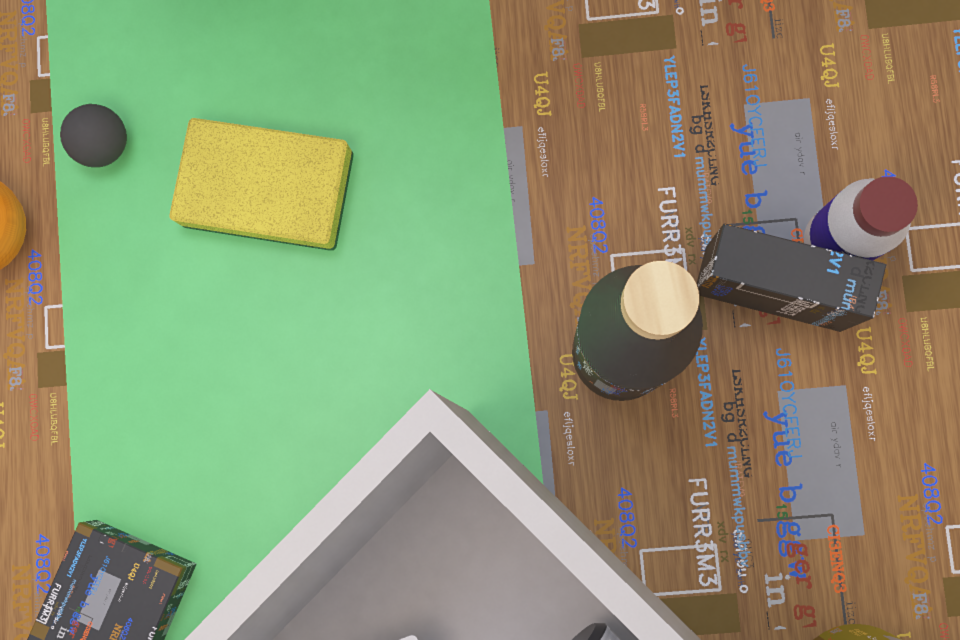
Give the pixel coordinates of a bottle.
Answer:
(865,218)

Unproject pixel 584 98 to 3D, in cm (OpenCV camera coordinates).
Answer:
(6.7, -14.1, 67.6)

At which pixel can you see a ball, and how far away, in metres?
(93, 135), 0.652 metres

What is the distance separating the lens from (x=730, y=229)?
59.0 cm

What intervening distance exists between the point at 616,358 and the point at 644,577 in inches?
7.85

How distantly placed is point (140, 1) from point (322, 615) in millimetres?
415

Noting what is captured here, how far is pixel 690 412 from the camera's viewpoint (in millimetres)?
647

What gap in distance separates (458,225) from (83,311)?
9.68 inches

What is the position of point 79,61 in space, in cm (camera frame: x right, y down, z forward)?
(-26.4, -17.0, 69.9)

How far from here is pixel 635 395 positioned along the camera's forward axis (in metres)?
0.59

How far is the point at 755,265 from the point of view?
587mm

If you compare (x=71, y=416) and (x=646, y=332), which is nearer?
(x=646, y=332)

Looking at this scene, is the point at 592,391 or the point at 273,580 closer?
the point at 273,580

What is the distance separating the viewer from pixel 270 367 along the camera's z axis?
2.184ft

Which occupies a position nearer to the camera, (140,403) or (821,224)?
(821,224)

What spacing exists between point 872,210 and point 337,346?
1.060ft

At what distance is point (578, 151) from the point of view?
67.2 cm

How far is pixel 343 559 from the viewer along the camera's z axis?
23.57 inches

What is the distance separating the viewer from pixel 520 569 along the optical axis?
63.8cm
